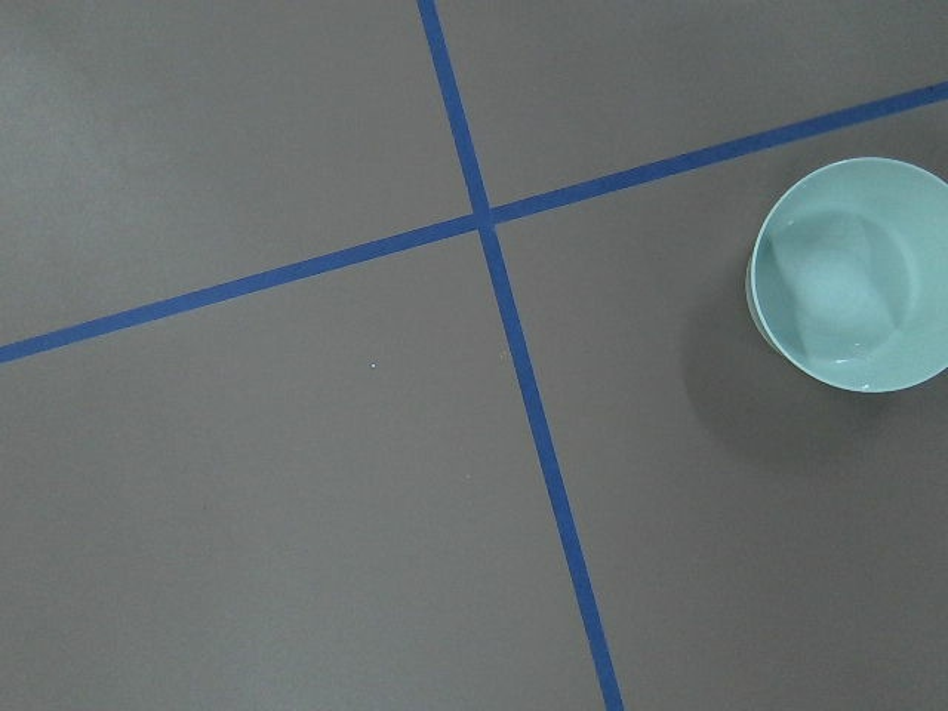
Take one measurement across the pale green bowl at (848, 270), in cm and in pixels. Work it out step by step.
Actual size ≈ 12.5 cm
Opposite edges: (847, 160), (847, 388)
Size in the image = 388 − 160 = 228 px
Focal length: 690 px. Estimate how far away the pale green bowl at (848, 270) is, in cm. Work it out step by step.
Depth = focal length × actual size / size in the image = 690 × 12.5 / 228 = 37.8 cm
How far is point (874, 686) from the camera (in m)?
0.396
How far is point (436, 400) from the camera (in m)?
0.414
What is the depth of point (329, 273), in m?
0.419
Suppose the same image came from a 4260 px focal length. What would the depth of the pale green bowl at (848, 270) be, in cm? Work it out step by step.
Depth = focal length × actual size / size in the image = 4260 × 12.5 / 228 = 233.6 cm
